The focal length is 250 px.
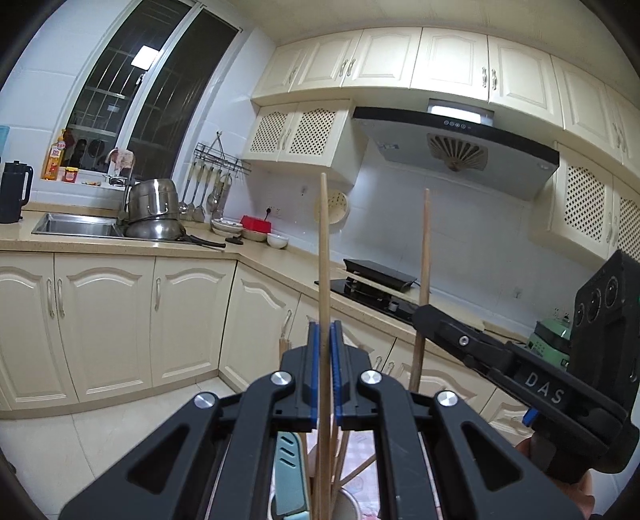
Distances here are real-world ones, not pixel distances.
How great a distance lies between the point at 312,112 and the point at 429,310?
4.846 ft

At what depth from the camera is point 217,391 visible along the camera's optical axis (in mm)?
1169

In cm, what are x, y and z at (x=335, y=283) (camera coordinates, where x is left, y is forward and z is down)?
(-5.6, 109.7, 6.9)

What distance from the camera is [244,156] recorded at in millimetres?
1547

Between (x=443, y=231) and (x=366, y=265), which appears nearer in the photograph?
(x=366, y=265)

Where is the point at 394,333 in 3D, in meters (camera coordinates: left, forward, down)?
(-0.238, 0.773, 0.216)

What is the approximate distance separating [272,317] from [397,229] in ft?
2.718

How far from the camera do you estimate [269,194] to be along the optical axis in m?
1.821

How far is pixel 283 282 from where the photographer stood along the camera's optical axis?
1.010m

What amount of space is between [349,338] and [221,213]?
4.115 feet

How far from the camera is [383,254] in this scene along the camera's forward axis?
4.538ft

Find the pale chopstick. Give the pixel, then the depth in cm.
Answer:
(324, 256), 13.7 cm

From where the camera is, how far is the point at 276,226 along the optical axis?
1.784 meters

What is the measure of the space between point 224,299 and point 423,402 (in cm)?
121.8

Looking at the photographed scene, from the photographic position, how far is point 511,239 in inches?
39.96

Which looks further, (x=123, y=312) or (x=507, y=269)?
(x=507, y=269)

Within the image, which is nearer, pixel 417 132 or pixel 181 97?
pixel 417 132

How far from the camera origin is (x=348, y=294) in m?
0.976
